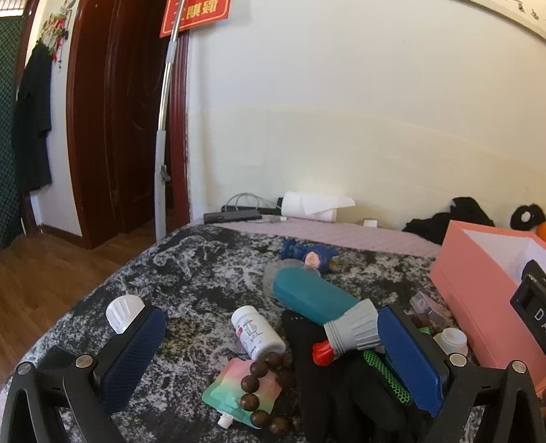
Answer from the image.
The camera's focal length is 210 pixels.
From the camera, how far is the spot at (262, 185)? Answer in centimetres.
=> 78.5 centimetres
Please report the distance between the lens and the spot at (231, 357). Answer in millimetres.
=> 254 millimetres
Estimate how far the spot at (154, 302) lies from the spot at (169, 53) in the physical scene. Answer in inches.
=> 32.1 inches
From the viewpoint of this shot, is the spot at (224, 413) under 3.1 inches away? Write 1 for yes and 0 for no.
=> 0
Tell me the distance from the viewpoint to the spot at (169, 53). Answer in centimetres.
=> 63.5 centimetres
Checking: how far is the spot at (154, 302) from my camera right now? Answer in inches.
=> 13.0 inches
